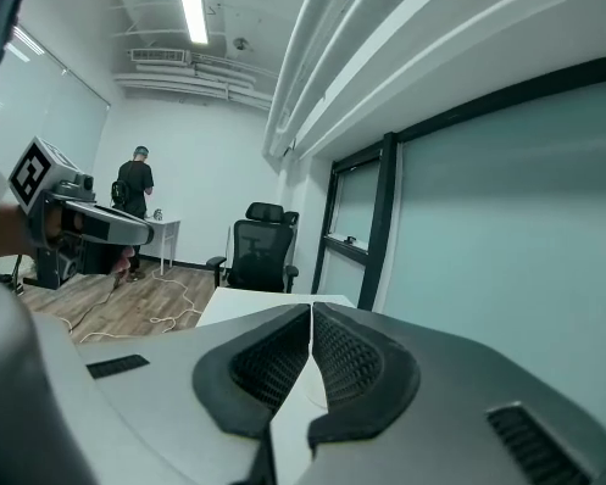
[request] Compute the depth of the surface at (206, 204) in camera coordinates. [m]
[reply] 2.74 m
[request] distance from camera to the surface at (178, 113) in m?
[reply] 2.30 m
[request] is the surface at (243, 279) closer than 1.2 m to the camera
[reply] no
